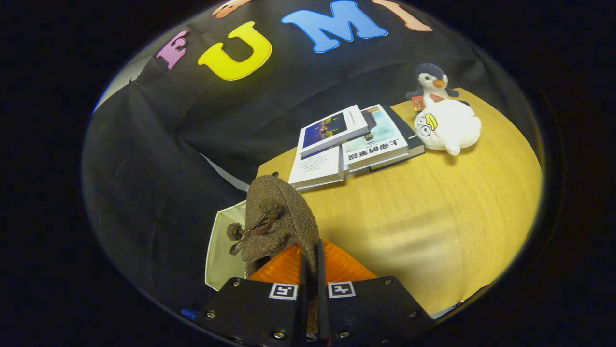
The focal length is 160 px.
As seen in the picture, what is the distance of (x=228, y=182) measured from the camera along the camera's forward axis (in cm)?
101.3

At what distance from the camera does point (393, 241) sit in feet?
0.86

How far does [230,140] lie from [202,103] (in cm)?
30.1

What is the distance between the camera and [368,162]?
1.206 feet

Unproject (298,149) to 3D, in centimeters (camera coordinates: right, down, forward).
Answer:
(-3.0, -8.8, 50.6)

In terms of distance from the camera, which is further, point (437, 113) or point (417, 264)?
point (437, 113)

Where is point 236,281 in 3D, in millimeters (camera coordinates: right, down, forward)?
(-41, 68, 62)

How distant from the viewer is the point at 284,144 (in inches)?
32.01

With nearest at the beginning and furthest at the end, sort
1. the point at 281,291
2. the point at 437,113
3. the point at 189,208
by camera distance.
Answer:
the point at 281,291 < the point at 437,113 < the point at 189,208

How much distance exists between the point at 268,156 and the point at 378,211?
70.1cm

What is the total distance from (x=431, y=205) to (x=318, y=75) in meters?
0.64

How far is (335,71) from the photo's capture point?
1.669 feet

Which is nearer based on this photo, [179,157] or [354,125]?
[354,125]

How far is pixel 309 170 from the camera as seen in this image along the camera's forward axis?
446 millimetres

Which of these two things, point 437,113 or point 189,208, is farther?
point 189,208

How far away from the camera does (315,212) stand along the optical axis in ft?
1.43

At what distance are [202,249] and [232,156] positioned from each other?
0.68 meters

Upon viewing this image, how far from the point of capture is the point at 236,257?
15.34 inches

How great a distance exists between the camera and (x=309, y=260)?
102 millimetres

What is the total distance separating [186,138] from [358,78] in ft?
3.39

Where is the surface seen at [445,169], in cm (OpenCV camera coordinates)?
(32.8, -1.7, 27.5)

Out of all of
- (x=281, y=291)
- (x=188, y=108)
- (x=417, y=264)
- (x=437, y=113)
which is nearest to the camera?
(x=281, y=291)

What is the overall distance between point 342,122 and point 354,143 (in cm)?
10.4
